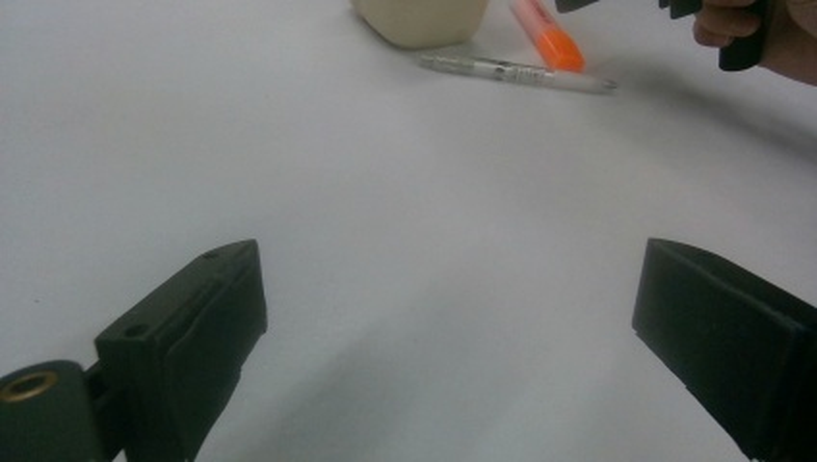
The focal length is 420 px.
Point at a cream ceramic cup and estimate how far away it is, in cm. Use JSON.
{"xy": [415, 24], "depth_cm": 26.6}
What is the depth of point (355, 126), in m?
0.223
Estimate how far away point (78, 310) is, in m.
0.134
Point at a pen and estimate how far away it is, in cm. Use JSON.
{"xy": [484, 68], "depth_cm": 27.7}
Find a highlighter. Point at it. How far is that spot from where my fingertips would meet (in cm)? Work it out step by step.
Where the fingertips would meet: pixel (444, 259), depth ≈ 11.4 cm
Highlighter: pixel (557, 49), depth ≈ 30.8 cm
Ahead = object depth - fingertip depth = 30.8 - 11.4 = 19.4 cm
Right of the fingertips ≈ 10.0 cm
Down from the fingertips ≈ -14.3 cm
Total distance = √(ahead² + right² + down²) = √(19.4² + 10.0² + (-14.3)²) = 26.1 cm
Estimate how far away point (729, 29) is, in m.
0.277
